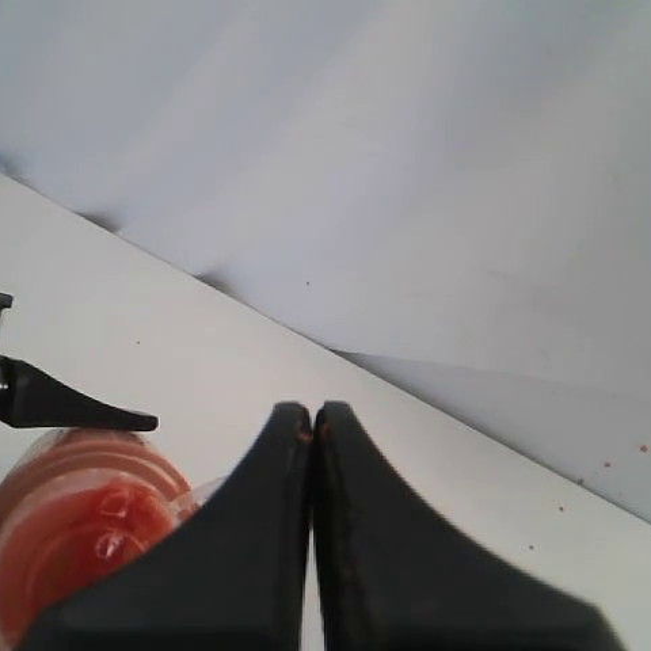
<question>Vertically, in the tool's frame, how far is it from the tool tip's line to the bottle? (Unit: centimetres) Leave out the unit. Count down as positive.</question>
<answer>4.4</answer>
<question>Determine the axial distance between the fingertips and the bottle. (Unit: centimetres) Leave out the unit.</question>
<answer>5.6</answer>
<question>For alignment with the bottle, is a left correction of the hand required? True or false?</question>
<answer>true</answer>
